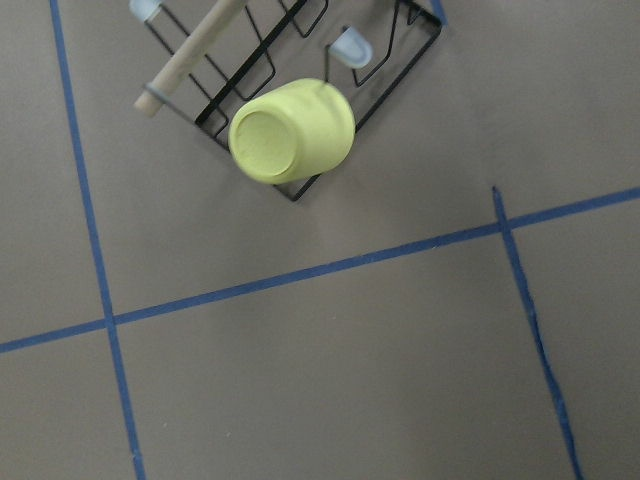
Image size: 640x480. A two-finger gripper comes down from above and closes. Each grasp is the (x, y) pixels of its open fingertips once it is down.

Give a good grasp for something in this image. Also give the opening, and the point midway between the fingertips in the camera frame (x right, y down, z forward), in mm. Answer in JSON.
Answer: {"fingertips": [[272, 77], [329, 183]], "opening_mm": 89, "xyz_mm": [-14, -79, 326]}

